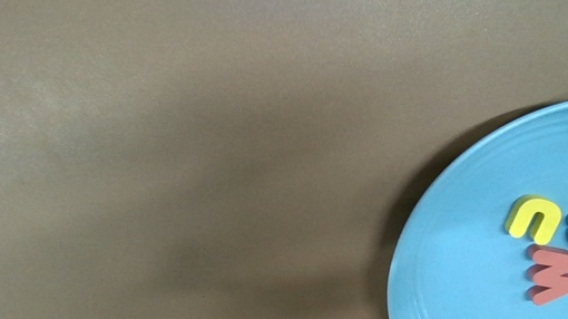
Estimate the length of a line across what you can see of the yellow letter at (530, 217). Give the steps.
Physical size ≈ 2.6 cm
Endpoints: (513, 209), (555, 230)
Apparent size = √((555 - 513)² + (230 - 209)²) = 47 px
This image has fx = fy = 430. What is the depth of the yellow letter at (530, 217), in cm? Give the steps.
Depth = focal length × physical size / apparent size = 430 × 2.6 / 47 = 23.8 cm
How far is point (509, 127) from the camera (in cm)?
19.5
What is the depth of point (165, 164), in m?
0.23
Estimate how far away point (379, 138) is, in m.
0.22
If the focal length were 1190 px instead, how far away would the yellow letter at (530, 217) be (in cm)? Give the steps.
Depth = focal length × physical size / apparent size = 1190 × 2.6 / 47 = 65.8 cm
